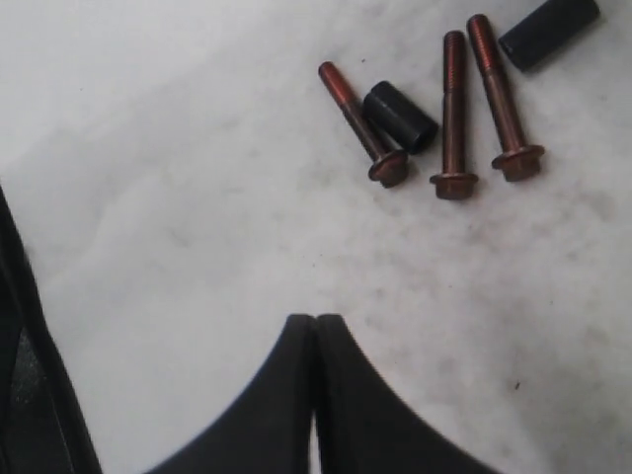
Query: Check whether the short black sleeve measures more than 4cm from side to side.
Result: No
Query: How far does the camera sit from the white bench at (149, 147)? Report lengths in centimeters.
Result: 30.5cm
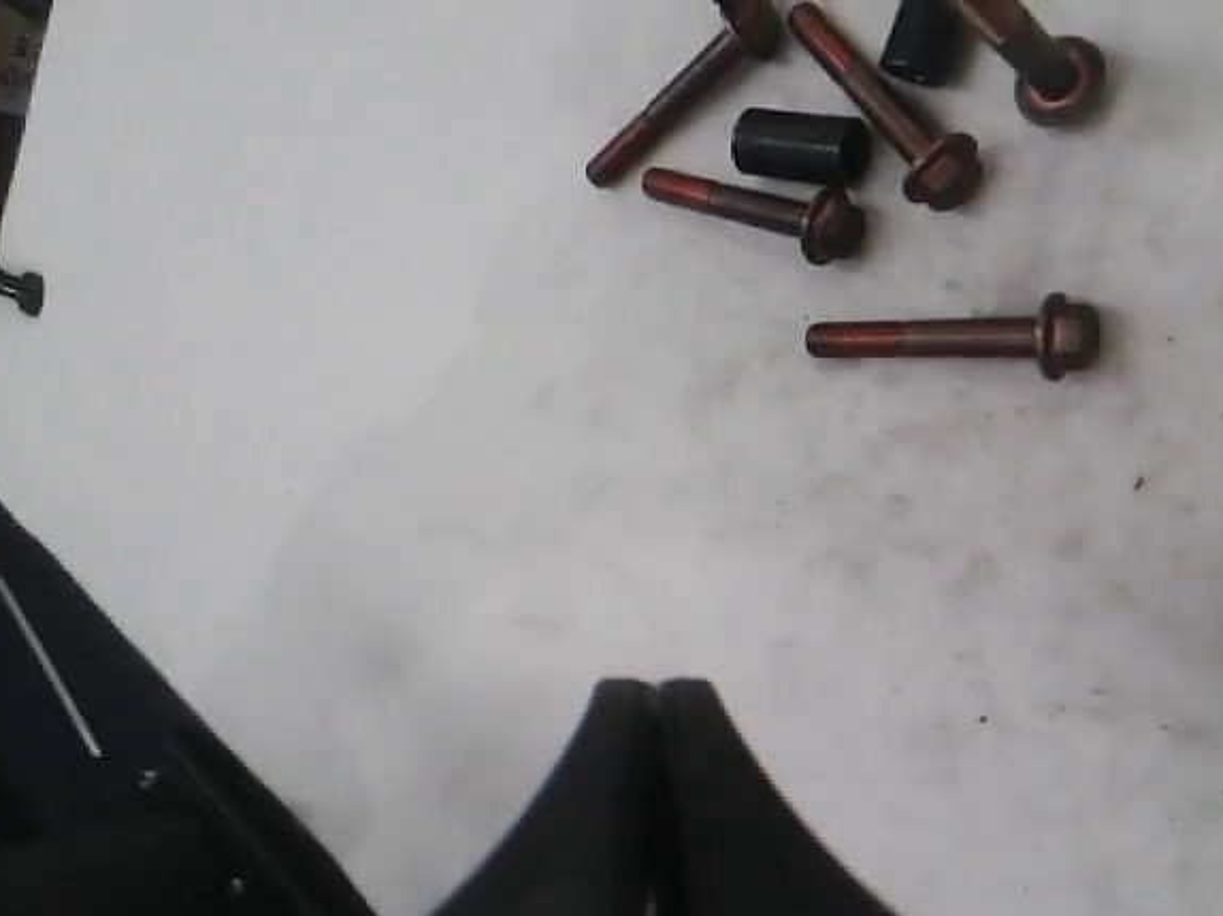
Query: How far does the camera sit from the sleeve? Report lengths in centimeters.
Result: 27.3cm
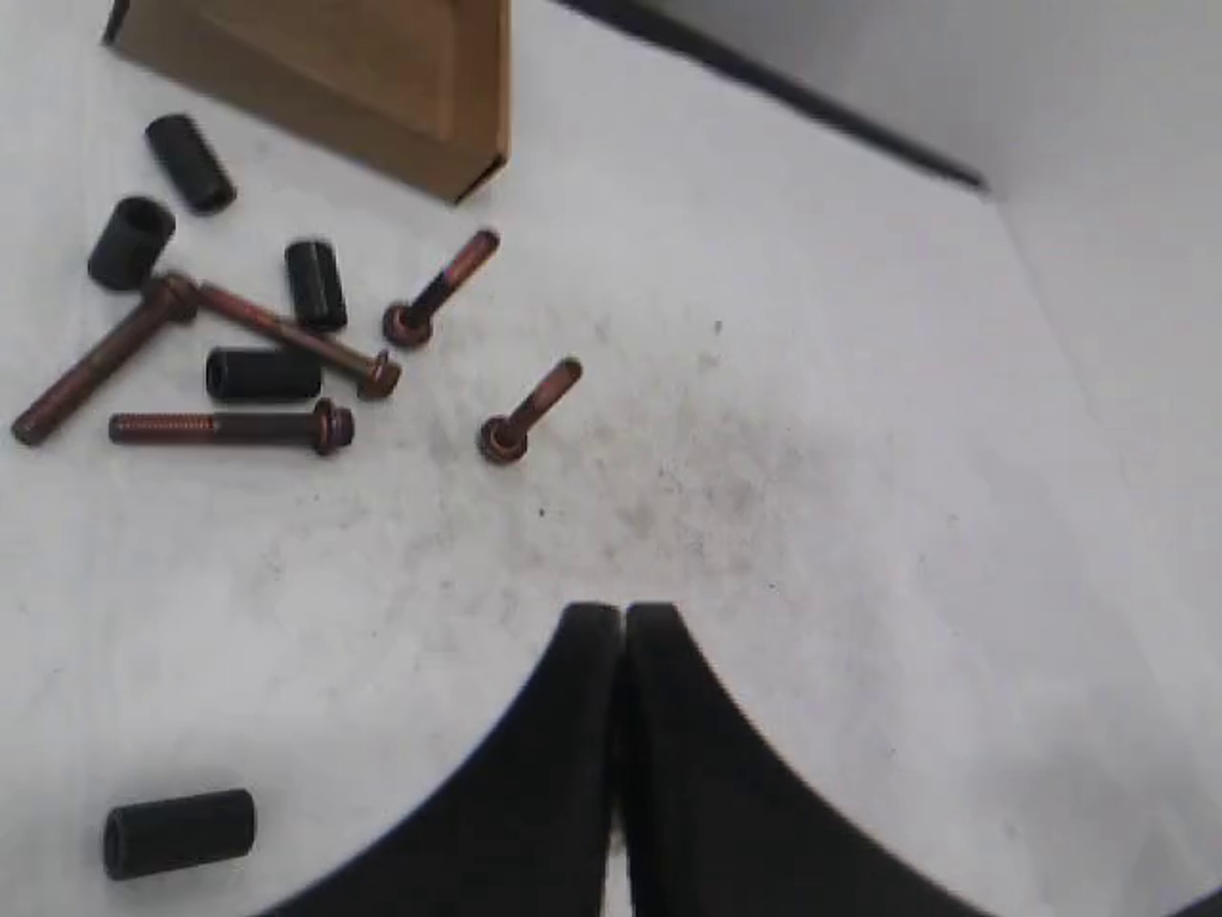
Query: How far does the camera sit from the lone sleeve? Report lengths in centimeters.
Result: 24.0cm
